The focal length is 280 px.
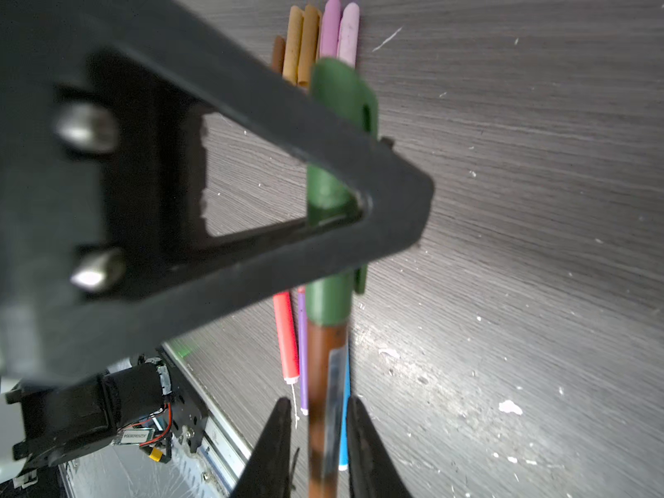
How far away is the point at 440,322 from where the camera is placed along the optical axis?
18.7 centimetres

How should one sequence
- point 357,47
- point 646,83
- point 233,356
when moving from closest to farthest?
point 646,83 < point 357,47 < point 233,356

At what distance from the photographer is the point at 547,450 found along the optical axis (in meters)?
0.157

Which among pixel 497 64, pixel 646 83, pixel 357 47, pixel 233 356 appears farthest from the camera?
pixel 233 356

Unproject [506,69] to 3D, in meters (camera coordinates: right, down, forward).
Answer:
(0.101, -0.098, 0.167)

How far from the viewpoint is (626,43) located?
141mm

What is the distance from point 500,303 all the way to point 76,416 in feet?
1.318

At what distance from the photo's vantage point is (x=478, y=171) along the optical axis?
0.574ft

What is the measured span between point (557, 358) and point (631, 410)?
0.033 meters

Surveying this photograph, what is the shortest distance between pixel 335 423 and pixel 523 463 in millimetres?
156

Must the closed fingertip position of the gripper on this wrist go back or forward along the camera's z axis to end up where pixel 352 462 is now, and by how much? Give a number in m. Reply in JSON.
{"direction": "back", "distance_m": 0.027}

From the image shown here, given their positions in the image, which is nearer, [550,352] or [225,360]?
[550,352]

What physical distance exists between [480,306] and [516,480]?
0.095m

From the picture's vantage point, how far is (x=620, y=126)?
0.142 meters

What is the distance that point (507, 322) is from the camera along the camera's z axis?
167 mm

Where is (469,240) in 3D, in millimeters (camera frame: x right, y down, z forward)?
(85, -5, 178)

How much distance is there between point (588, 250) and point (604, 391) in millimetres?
66

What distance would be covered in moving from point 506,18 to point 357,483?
0.734ft

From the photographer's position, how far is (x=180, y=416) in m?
0.349

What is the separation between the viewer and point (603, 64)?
0.145 m

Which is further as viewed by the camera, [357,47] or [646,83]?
[357,47]

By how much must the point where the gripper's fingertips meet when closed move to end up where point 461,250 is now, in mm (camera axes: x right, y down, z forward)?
(87, -50, 86)

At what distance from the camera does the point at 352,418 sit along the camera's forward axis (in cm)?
7.9

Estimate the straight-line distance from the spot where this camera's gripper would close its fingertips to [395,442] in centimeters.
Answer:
14.7

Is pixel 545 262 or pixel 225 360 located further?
pixel 225 360

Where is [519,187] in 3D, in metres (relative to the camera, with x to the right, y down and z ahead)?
(0.107, -0.033, 0.164)

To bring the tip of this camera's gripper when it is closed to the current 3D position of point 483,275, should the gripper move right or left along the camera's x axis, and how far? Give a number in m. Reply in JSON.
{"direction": "right", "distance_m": 0.097}
